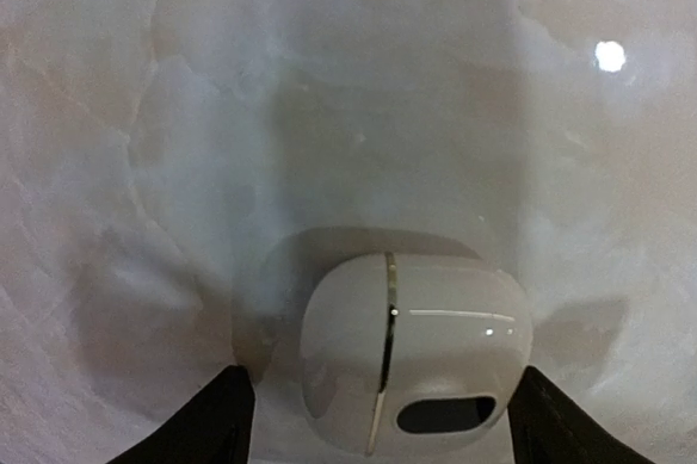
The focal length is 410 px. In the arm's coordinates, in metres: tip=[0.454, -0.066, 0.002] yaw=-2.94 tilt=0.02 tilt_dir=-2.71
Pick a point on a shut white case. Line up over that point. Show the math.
Shut white case: pixel (412, 359)
Going straight down, the gripper lands at: (379, 391)
Gap right in the image ≈ 0.005 m
Gap up in the image ≈ 0.033 m
Image right, in the arm's axes = (cos(yaw), sin(yaw)) = (cos(-2.94), sin(-2.94)) = (-0.980, -0.200)
Image up, in the arm's axes = (-sin(yaw), cos(yaw)) = (0.200, -0.980)
Move = gap right × image right + gap up × image up = 0.005 × (-0.980, -0.200) + 0.033 × (0.200, -0.980) = (0.002, -0.033) m
Target = tip + move = (0.454, -0.066) + (0.002, -0.033) = (0.456, -0.099) m
Length of the move = √(0.002² + (-0.033)²) = 0.033 m
Lined up to begin with (within 0.02 m)? 0.033 ≥ 0.02, so no
